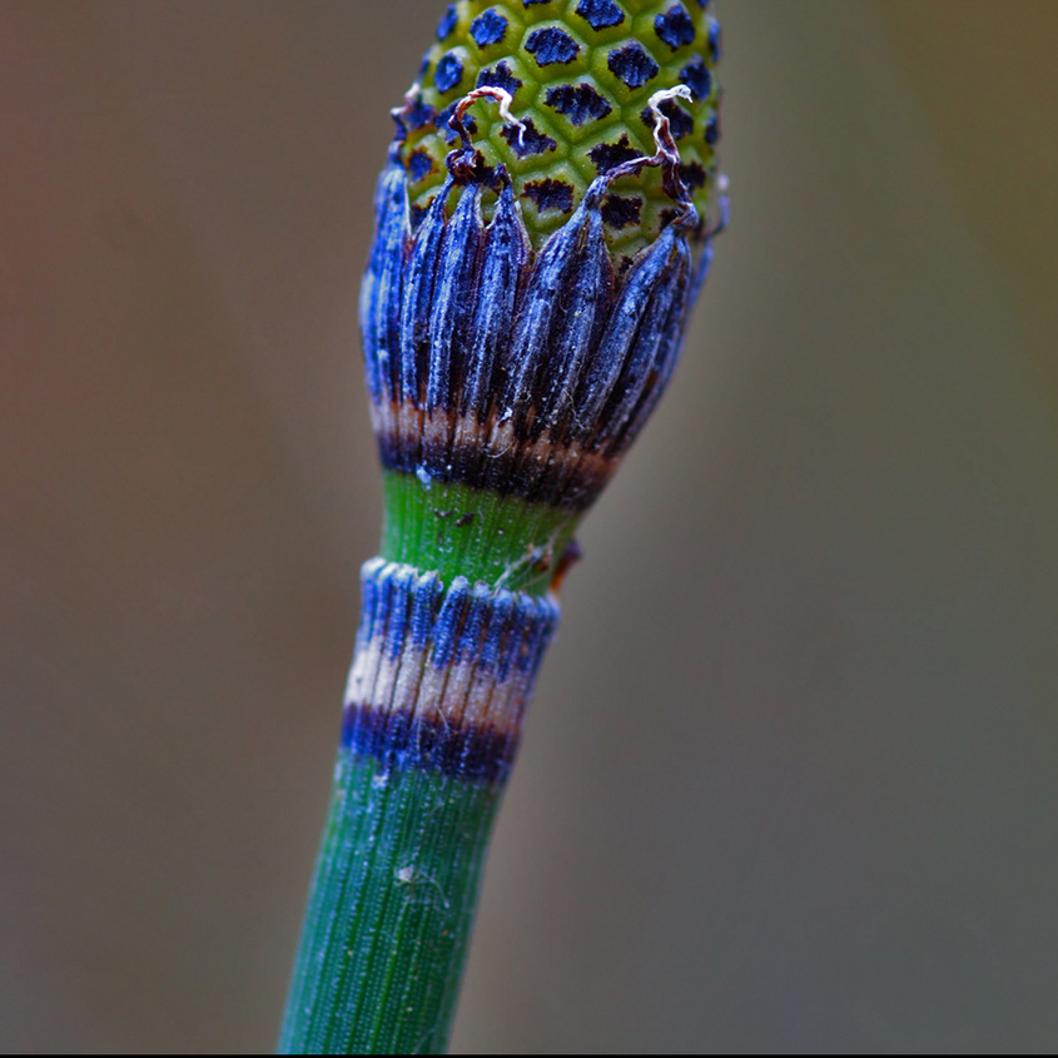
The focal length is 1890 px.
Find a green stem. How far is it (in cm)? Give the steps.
Pixel: (413, 805)
Opposite edges: (357, 1051), (486, 492)
Apparent size = √((486 − 357)² + (1051 − 492)²) = 574 px
Real size ≈ 1.7 cm
Distance = focal length × real size / apparent size = 1890 × 1.7 / 574 = 5.6 cm
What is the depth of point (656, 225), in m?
0.053
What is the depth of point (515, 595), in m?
0.055
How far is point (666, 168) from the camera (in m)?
0.053
